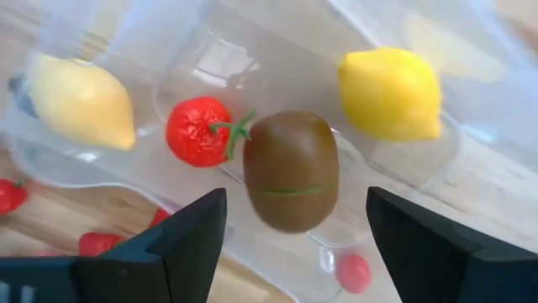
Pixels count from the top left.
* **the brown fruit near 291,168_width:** 1.9 inches
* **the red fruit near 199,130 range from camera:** 5.5 inches
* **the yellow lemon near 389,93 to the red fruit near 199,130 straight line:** 3.7 inches
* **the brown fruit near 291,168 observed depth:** 4.9 inches
